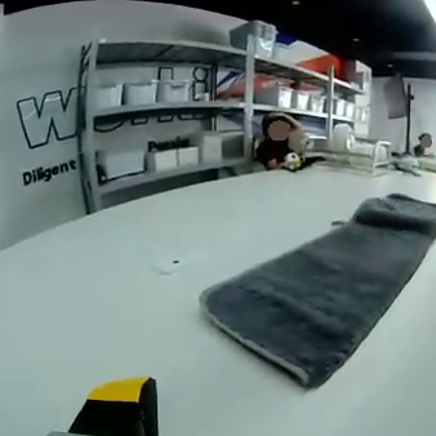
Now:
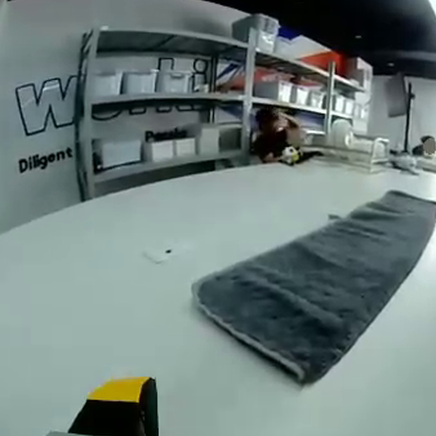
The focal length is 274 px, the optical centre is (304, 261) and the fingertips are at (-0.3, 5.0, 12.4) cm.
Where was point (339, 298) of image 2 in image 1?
[342, 303]
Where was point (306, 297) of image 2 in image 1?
[310, 303]
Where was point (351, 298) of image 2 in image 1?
[354, 303]
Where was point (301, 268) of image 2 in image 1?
[305, 275]
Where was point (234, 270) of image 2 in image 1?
[240, 279]
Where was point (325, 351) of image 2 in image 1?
[329, 355]
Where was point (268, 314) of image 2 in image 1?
[274, 321]
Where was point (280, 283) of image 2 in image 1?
[285, 290]
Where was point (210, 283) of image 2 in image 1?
[218, 293]
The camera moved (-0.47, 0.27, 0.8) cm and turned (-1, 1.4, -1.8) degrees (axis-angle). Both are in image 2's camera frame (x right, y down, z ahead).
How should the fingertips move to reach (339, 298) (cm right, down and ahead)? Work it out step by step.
Match in image 1: (342, 303)
Lens distortion: small
Without the rotation = (342, 303) rotated by (1, -1.4, 1.8) degrees = (334, 299)
Disparity in x = 334 − 339 = -5 px, too small to triangulate
Depth ≈ 29.7 cm
Right of the camera = (x − centre x) × depth / focal length = (339 − 304) × 29.7 / 274 = 3.8 cm
Down from the camera = (y − centre y) × depth / focal length = (298 − 261) × 29.7 / 274 = 4.0 cm
Offset = (right, down, depth) − fingertips = (3.8, 4.0, 29.7) − (-0.3, 5.0, 12.4) = (4.1, -1.0, 17.3) cm
If I closed now, would that point be between the fingertips? no
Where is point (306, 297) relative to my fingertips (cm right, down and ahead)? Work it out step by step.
Match in image 1: (310, 303)
Lens distortion: small
Without the rotation = (310, 303) rotated by (1, -1.4, 1.8) degrees = (302, 298)
Disparity in x = 302 − 306 = -4 px, too small to triangulate
Depth ≈ 29.5 cm
Right of the camera = (x − centre x) × depth / focal length = (306 − 304) × 29.5 / 274 = 0.2 cm
Down from the camera = (y − centre y) × depth / focal length = (297 − 261) × 29.5 / 274 = 3.9 cm
Offset = (right, down, depth) − fingertips = (0.2, 3.9, 29.5) − (-0.3, 5.0, 12.4) = (0.5, -1.1, 17.1) cm
If I closed now, would that point be between the fingertips? no
